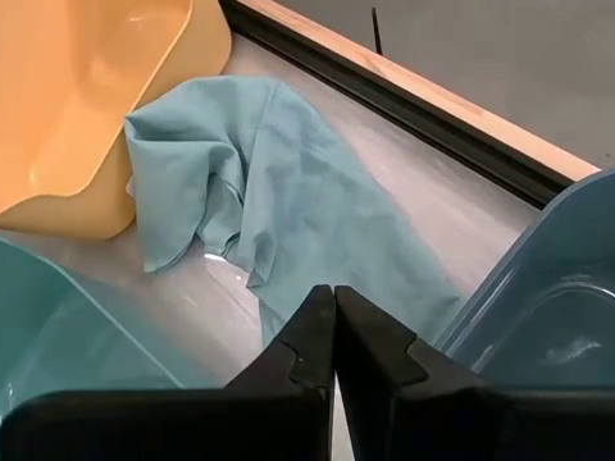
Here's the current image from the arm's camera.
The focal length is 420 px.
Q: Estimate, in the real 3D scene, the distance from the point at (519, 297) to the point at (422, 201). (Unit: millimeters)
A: Straight line: 91 millimeters.
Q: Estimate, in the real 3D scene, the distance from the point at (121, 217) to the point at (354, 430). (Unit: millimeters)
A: Straight line: 320 millimeters.
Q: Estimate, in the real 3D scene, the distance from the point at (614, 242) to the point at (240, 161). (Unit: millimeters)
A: Straight line: 237 millimeters.
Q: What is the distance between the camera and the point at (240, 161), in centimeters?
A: Roughly 31.4 centimeters.
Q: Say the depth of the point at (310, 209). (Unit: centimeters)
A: The depth is 31.7 centimeters.
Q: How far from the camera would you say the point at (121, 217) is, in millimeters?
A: I'd say 350 millimeters.
